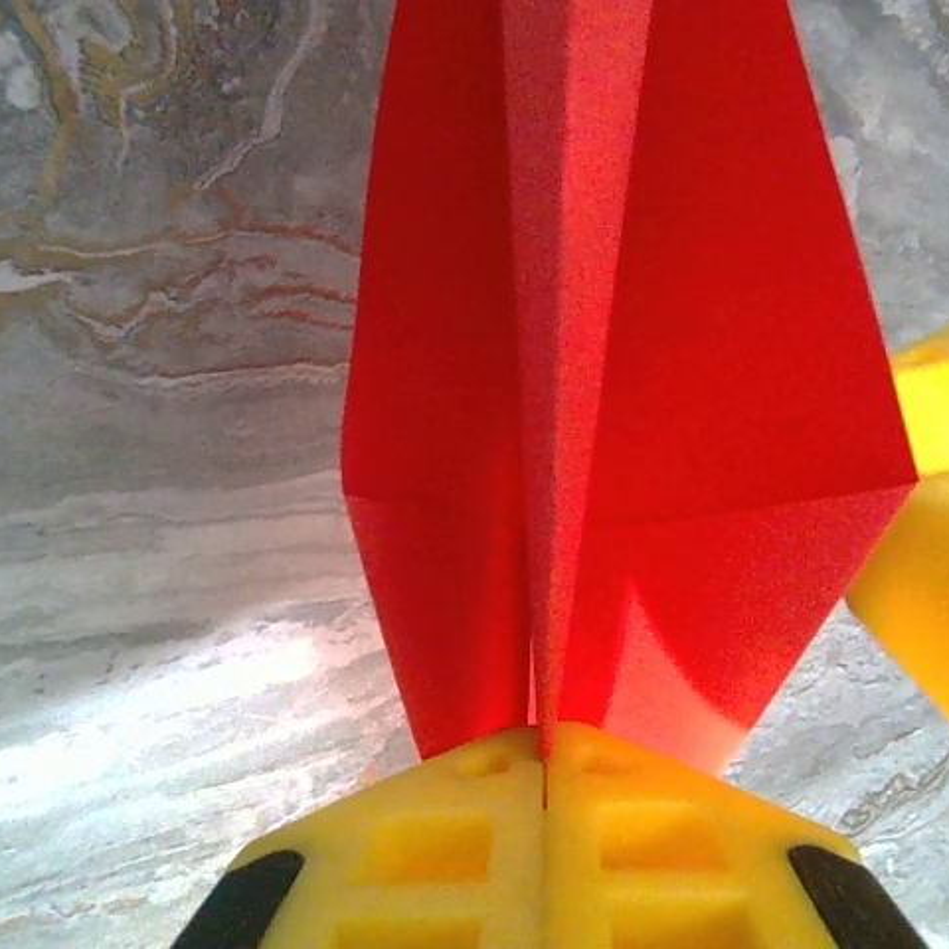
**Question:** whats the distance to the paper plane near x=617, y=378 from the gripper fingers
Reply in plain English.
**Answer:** Straight-line range from the fingertips to the paper plane near x=617, y=378: 4.7cm.

